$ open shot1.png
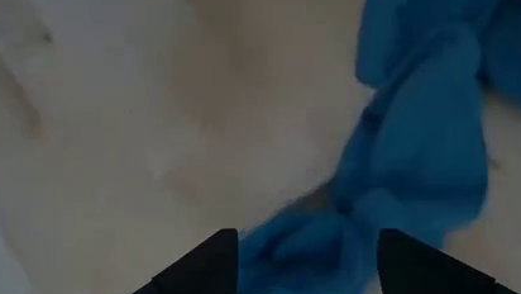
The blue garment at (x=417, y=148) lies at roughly seven inches from the camera.
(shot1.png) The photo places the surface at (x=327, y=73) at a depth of nine inches.
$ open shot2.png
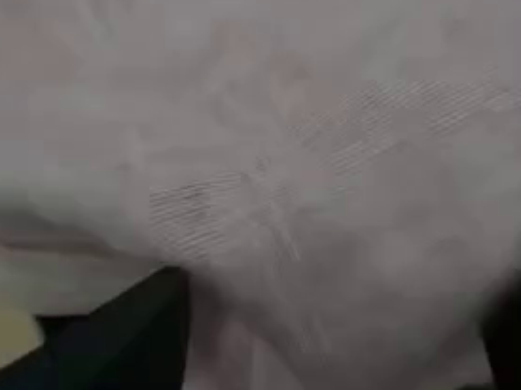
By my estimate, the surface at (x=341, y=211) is four inches from the camera.
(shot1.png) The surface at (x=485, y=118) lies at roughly eight inches from the camera.
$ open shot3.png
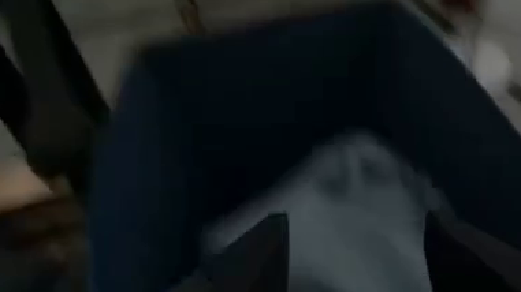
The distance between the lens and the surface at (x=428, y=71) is fifteen inches.
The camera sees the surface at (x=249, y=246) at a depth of three inches.
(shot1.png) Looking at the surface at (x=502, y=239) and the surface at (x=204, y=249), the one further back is the surface at (x=502, y=239).
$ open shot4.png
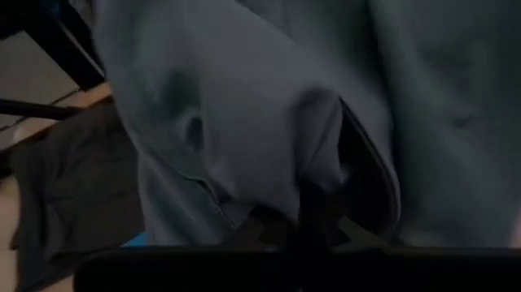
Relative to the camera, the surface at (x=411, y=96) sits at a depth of five inches.
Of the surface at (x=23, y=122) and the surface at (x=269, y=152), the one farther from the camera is the surface at (x=23, y=122).
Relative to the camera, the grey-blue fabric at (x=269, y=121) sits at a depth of four inches.
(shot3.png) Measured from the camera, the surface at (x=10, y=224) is twenty-five inches away.
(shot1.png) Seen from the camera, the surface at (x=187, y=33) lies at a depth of ten inches.
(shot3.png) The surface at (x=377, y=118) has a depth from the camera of twenty inches.
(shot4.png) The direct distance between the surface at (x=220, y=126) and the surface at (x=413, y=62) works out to four inches.
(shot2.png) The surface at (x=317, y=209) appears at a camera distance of four inches.
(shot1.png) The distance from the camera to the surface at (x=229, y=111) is ten inches.
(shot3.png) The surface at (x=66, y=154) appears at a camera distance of twenty inches.
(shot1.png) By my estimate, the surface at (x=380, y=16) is eight inches from the camera.
